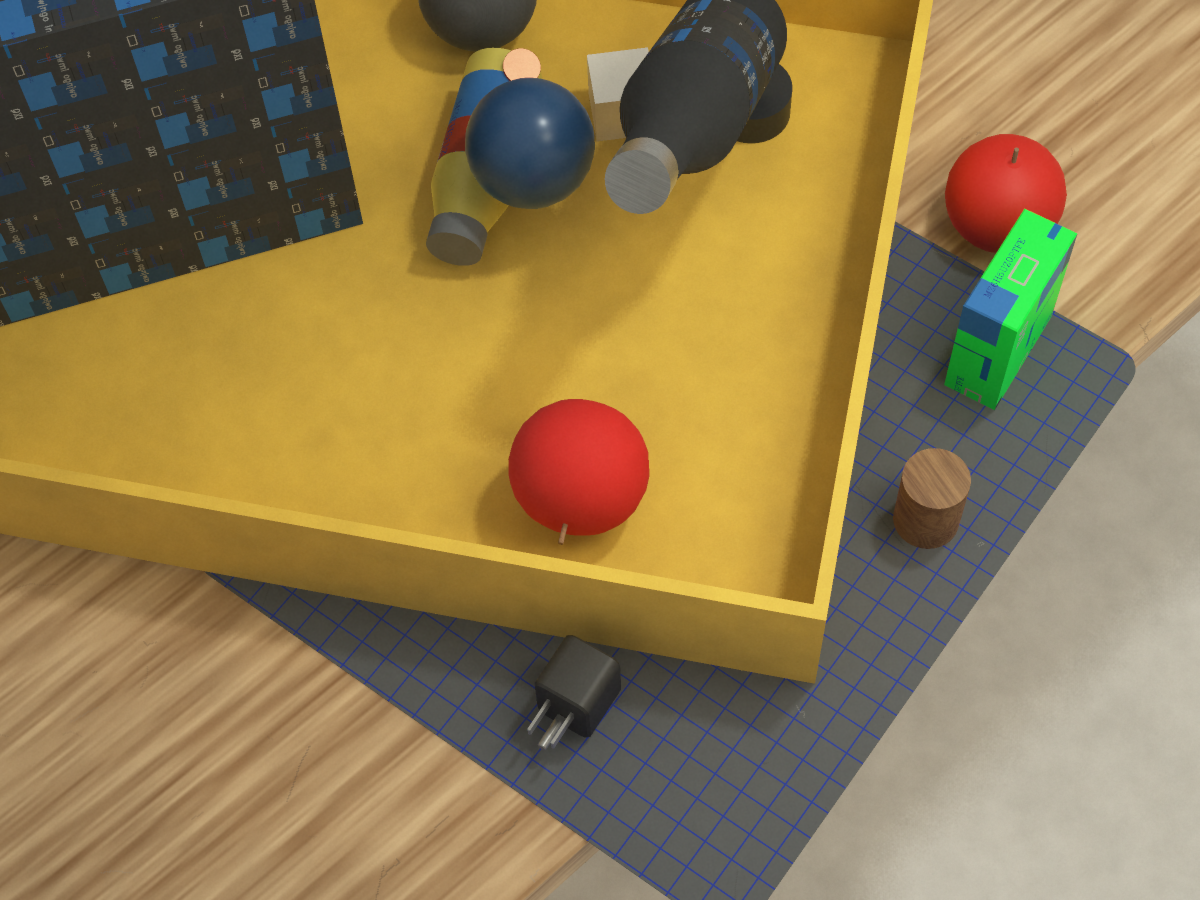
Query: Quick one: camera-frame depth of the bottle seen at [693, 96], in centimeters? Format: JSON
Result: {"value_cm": 97.9}
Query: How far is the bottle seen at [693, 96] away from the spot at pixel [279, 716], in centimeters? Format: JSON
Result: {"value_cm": 35.4}
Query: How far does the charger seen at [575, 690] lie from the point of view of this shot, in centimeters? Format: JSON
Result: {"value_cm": 96.3}
